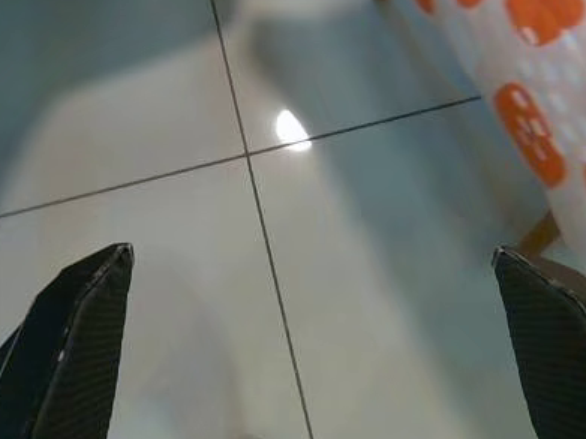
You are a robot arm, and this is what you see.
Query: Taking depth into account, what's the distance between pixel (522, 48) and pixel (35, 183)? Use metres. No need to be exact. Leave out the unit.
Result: 0.69
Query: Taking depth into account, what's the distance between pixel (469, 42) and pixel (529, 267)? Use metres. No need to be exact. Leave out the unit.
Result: 0.24
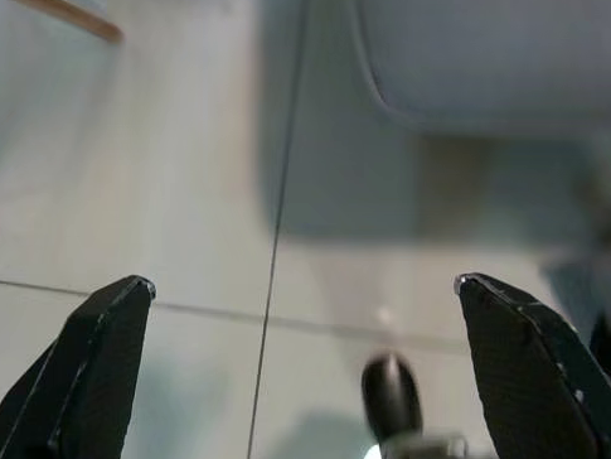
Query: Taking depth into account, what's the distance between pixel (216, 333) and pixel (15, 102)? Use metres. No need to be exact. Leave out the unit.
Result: 0.48
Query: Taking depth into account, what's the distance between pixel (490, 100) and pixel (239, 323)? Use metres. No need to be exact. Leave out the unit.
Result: 0.46
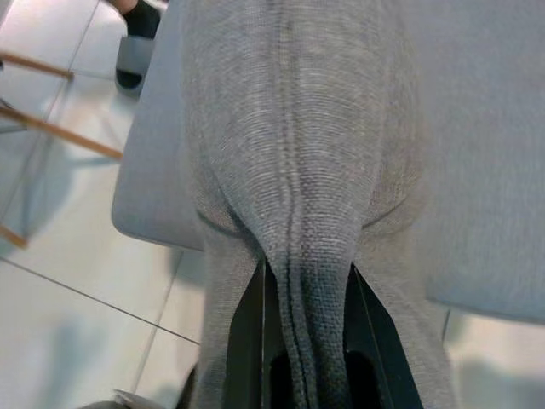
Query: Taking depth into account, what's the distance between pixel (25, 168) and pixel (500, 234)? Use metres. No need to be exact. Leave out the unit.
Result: 1.19
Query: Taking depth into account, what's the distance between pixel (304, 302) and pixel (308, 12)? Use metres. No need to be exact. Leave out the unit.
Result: 0.07
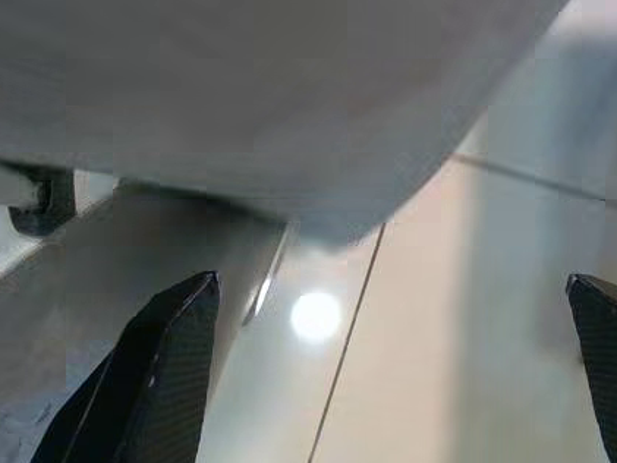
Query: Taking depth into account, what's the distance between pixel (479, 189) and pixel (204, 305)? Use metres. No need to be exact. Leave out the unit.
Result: 0.58
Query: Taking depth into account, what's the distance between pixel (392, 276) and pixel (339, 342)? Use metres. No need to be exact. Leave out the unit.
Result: 0.10
